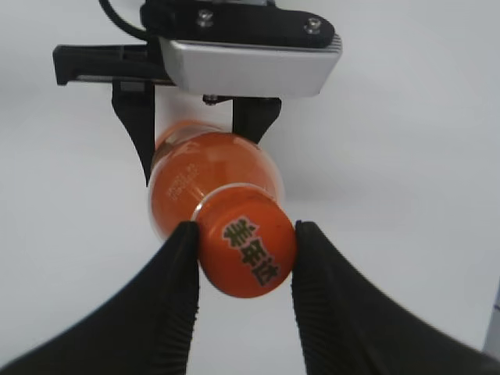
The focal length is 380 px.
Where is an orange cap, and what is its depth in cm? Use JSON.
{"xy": [247, 250], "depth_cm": 11.0}
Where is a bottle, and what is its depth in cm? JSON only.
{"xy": [214, 179], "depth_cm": 14.2}
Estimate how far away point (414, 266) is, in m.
0.404
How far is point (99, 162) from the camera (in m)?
0.321
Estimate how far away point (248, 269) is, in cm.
11.1
